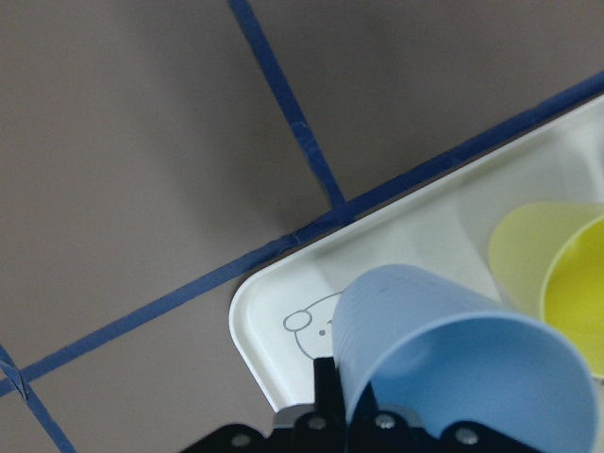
Prompt: How far from the camera would you say the spot at pixel (157, 218) is?
Response: around 10.8 inches

Prompt: What's the distance to the spot at pixel (413, 101) from the camera position?
Response: around 10.5 inches

Prompt: Say the depth of the spot at pixel (427, 37).
Response: around 10.3 inches

Prompt: Report the point-to-point distance between the spot at pixel (74, 270) and the spot at pixel (427, 37).
Response: around 10.3 inches

